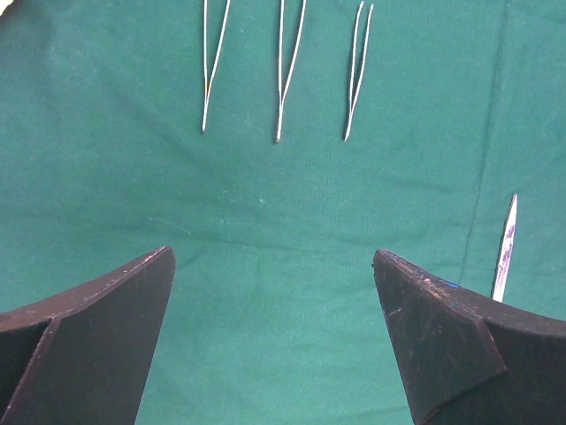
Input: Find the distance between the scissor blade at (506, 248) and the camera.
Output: 30.2 centimetres
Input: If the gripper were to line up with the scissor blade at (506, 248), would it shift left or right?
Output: right
